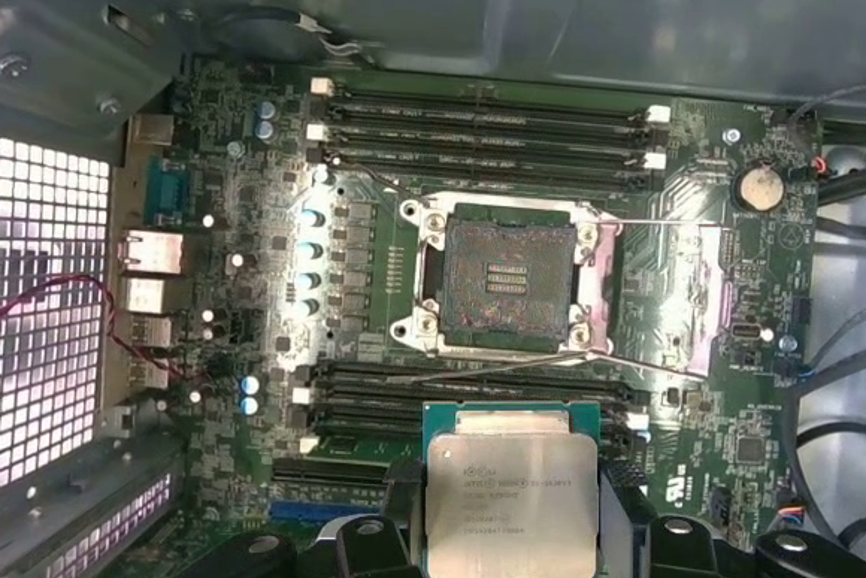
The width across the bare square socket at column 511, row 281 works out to 0.087 m.
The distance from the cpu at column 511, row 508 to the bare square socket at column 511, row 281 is 0.138 m.
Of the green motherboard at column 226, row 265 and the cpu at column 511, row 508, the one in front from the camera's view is the cpu.
